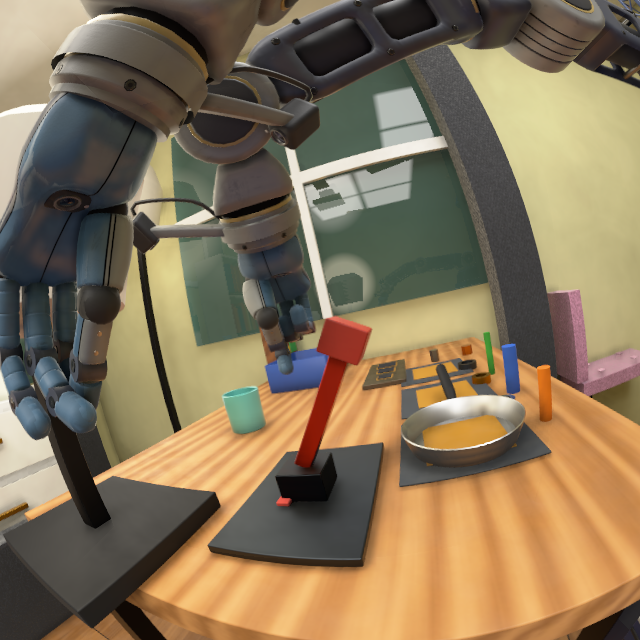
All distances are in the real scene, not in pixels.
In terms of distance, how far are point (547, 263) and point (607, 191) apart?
59.2cm

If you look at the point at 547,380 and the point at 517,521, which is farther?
the point at 547,380

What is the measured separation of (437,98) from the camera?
3.217 ft

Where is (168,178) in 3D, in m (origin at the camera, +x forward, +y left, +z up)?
(1.542, 0.909, 0.849)

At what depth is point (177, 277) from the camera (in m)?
1.55

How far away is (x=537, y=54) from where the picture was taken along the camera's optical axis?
6.07 inches

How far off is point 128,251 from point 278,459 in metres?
0.45

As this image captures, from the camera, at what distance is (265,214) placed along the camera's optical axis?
20.0 cm

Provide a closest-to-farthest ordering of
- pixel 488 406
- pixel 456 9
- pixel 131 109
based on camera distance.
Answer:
1. pixel 131 109
2. pixel 456 9
3. pixel 488 406

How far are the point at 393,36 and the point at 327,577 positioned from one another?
0.42m

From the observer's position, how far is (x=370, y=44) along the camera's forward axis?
14.8 centimetres

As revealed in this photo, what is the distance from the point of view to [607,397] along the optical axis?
1.00 metres

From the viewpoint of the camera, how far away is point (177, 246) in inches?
60.53

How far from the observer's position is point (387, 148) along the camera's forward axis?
1.16 metres

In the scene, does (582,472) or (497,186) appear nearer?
(582,472)

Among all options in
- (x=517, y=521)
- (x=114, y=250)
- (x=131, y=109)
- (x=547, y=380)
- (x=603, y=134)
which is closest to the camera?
(x=131, y=109)

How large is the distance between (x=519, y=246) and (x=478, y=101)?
2.139 ft

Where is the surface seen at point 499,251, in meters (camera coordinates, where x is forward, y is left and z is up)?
(0.977, -0.664, 0.253)

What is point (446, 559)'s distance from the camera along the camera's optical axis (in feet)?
0.59

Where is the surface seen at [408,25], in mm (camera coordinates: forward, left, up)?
(140, -64, 212)

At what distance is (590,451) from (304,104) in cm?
42.1

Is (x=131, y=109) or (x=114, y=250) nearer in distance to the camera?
(x=131, y=109)

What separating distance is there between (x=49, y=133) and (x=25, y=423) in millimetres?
108
